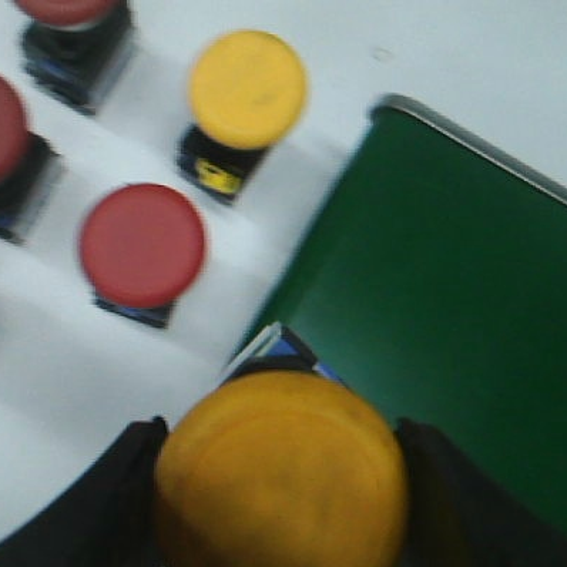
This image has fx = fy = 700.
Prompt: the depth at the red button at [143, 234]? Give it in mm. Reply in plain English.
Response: The estimated depth of the red button at [143, 234] from the camera is 205 mm.

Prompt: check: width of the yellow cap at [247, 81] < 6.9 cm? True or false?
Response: True

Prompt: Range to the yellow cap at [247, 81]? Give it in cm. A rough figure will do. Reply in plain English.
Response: In this image, the depth of the yellow cap at [247, 81] is roughly 22 cm.

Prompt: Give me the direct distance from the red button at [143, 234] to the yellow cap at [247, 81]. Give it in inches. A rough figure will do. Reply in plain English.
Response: The distance from the red button at [143, 234] to the yellow cap at [247, 81] is 2 in.

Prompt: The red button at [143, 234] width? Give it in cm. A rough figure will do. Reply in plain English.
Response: The width across the red button at [143, 234] works out to 4 cm.

